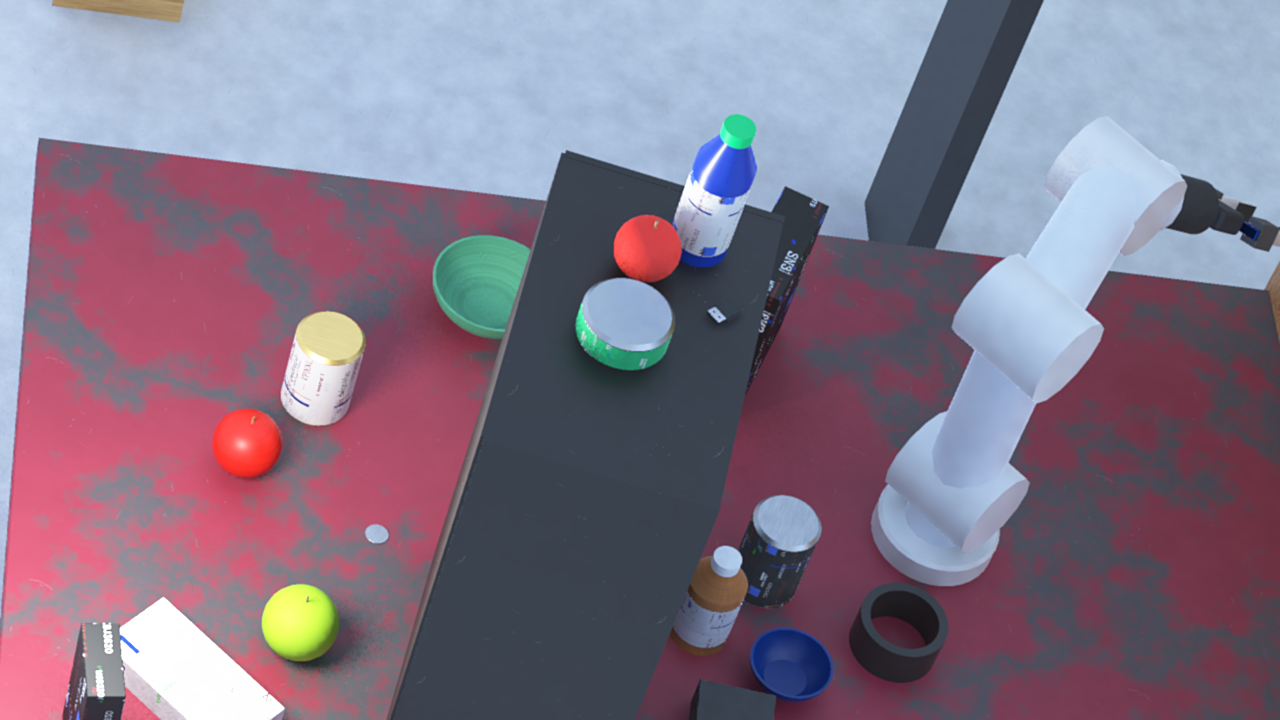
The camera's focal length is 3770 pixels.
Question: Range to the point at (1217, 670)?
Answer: 4.10 m from the camera.

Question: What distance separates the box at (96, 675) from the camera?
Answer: Roughly 3.57 m.

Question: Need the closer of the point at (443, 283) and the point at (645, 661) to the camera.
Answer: The point at (645, 661) is closest.

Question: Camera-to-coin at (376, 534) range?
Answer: 3.95 m from the camera.

